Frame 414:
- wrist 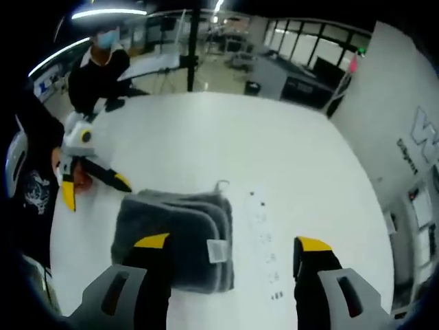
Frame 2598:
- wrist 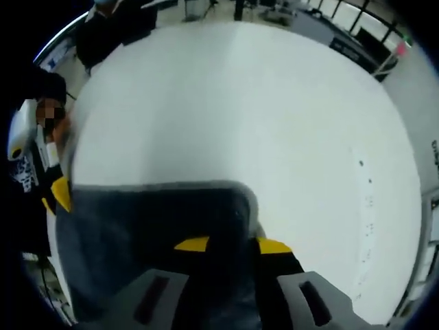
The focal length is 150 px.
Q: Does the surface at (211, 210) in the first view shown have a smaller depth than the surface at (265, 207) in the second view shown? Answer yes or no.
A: no
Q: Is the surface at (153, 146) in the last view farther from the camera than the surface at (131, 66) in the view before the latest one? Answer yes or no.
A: no
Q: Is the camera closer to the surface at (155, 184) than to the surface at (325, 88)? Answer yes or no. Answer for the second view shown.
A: yes
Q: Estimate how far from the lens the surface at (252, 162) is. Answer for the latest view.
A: 14.8 cm
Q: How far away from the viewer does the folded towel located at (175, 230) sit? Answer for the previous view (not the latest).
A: 18.9 cm
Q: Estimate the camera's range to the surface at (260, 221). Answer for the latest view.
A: 13.2 cm
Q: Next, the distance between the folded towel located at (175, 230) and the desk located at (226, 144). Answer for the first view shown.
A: 26.8 cm
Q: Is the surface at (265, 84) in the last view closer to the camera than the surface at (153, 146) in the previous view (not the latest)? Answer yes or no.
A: yes
